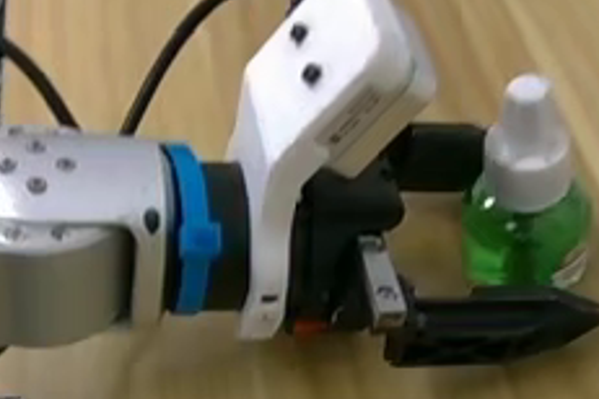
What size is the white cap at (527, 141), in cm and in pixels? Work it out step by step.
Actual size ≈ 4.2 cm
Endpoints: (527, 76), (527, 211)
Size in pixels = 211 - 76 = 135 px
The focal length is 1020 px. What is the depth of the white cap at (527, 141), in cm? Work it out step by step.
Depth = focal length · actual size / size in pixels = 1020 · 4.2 / 135 = 31.7 cm
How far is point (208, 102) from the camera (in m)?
0.43
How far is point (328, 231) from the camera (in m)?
0.30
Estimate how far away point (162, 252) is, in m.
0.29
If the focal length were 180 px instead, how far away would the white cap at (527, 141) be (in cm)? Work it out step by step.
Depth = focal length · actual size / size in pixels = 180 · 4.2 / 135 = 5.6 cm
